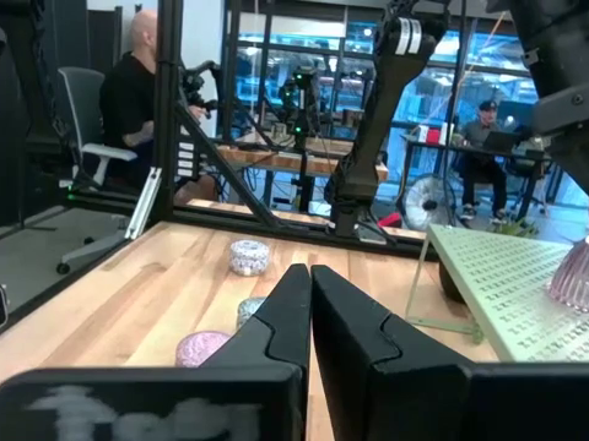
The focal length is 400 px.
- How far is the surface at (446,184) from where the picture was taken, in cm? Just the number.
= 347
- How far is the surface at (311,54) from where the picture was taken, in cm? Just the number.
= 341
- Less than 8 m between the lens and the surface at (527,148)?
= Yes.
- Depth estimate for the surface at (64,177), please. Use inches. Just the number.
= 31
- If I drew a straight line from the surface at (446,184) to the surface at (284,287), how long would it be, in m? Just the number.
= 3.64
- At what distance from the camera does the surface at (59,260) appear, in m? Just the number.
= 2.39
